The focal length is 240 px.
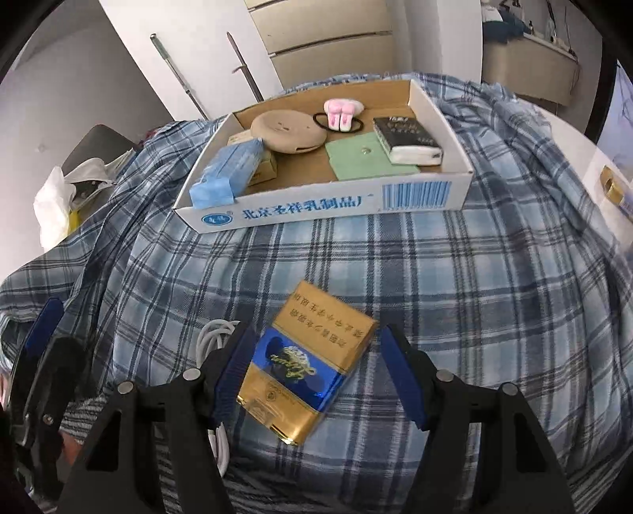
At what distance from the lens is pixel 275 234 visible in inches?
7.86

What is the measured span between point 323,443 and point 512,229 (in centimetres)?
20.1

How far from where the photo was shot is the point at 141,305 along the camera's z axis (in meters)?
0.20

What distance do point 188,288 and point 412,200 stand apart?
0.648 feet

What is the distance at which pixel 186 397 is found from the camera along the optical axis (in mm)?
61

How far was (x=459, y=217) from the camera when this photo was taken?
163 millimetres

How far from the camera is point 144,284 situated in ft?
0.67

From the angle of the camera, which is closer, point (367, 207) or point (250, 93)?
point (367, 207)

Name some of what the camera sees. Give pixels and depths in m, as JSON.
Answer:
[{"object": "plaid cloth", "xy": [435, 277], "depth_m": 0.148}, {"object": "cardboard tray", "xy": [317, 210], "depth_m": 0.180}, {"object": "gold-and-blue pack", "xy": [305, 372], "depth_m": 0.123}]

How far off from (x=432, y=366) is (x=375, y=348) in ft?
0.20

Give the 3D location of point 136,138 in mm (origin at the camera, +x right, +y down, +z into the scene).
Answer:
(-2248, -1574, 2111)

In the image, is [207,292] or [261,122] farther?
[261,122]

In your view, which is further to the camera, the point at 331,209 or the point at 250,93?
the point at 250,93

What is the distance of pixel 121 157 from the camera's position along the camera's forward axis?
40.2 cm

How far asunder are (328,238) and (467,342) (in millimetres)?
123

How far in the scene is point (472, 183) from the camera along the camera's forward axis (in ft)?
0.57

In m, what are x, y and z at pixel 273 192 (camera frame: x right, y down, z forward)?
(-0.030, -0.050, 0.162)

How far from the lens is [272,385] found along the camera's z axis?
0.12m
